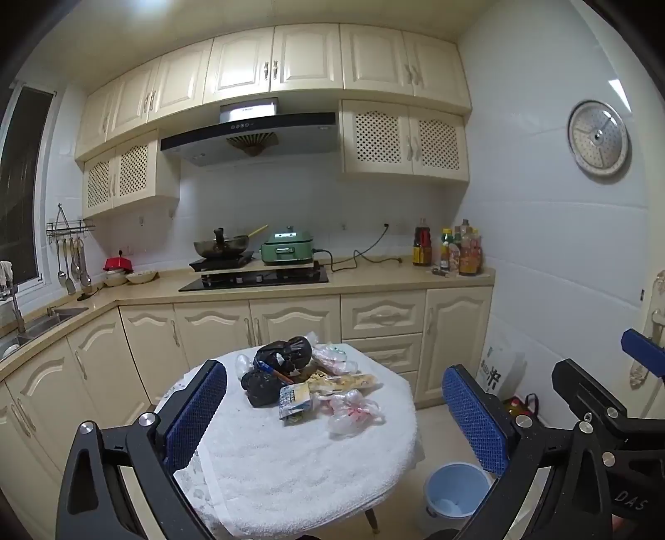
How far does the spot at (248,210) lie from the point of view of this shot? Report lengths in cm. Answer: Around 143.8 centimetres.
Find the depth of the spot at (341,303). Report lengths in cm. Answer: Around 106.6 centimetres.
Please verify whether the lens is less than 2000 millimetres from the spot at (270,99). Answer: Yes.
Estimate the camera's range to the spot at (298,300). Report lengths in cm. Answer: Around 104.9 centimetres.
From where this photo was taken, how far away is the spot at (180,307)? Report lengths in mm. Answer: Around 1021 millimetres.
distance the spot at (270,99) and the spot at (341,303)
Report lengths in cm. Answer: Around 102.8 centimetres.
